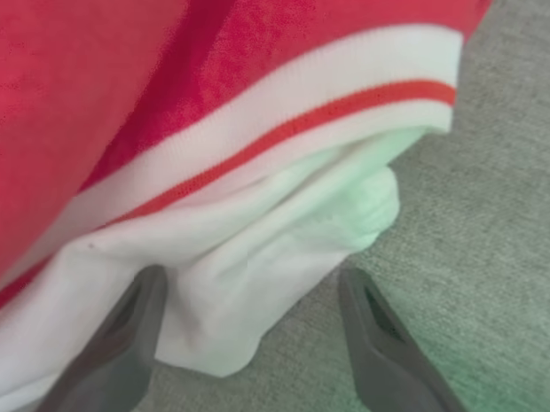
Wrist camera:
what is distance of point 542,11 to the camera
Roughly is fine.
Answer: 13cm
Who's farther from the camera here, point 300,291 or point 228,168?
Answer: Point 300,291
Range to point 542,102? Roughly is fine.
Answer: 12cm
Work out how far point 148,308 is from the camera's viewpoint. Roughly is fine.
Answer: 9cm
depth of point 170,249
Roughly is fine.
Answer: 9cm
